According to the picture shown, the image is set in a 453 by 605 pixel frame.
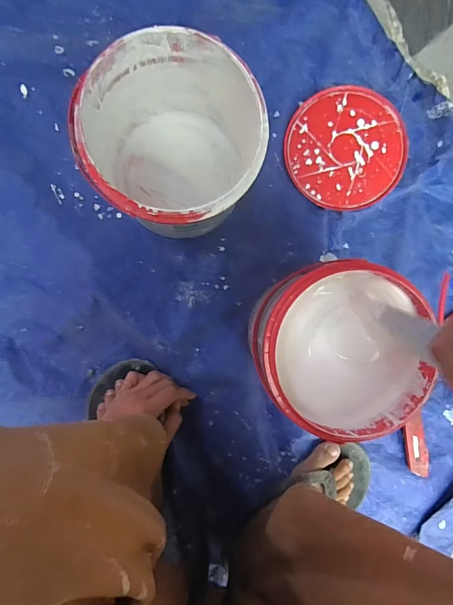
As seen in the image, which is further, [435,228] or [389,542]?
[435,228]

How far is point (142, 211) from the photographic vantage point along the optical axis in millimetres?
355

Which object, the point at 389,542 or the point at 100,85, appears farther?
the point at 100,85

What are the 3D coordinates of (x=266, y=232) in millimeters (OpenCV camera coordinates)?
(59, -103, 534)

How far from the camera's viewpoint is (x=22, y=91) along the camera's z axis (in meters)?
0.515

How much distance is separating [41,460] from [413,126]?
0.638m

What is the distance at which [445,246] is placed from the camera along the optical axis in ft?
1.834

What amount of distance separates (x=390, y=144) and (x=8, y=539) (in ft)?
2.002

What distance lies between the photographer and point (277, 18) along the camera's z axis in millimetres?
526

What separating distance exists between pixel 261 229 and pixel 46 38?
402 mm

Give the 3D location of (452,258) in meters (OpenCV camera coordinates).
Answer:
(0.350, -0.068, 0.559)

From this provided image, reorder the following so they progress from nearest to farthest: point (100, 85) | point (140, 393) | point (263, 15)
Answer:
point (100, 85) → point (140, 393) → point (263, 15)

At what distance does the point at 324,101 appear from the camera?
538 mm

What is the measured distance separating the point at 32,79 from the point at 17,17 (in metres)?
0.078

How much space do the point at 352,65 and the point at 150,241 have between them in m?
0.399

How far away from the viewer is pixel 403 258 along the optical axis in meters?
0.555

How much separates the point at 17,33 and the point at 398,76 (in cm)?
55.4

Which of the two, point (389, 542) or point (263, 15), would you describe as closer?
point (389, 542)

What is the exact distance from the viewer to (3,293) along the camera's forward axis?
51.1cm

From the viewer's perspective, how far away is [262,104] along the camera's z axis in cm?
36.1

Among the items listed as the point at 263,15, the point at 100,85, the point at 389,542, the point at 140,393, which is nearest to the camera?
the point at 389,542

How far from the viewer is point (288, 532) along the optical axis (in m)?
0.418

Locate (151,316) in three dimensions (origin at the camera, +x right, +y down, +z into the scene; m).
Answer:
(-0.106, 0.020, 0.509)
